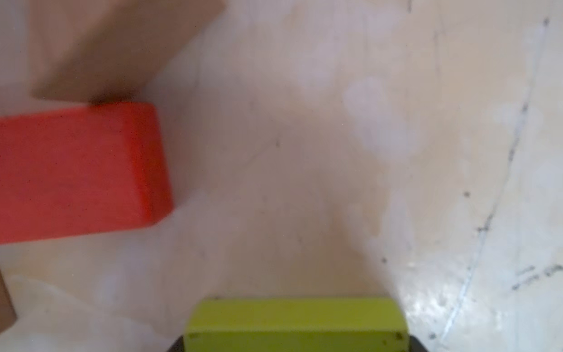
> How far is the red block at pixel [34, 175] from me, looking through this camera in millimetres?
77
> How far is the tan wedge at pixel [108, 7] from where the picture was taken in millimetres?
56
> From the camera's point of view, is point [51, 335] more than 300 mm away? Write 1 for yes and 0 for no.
0
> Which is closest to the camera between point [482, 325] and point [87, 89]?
point [87, 89]
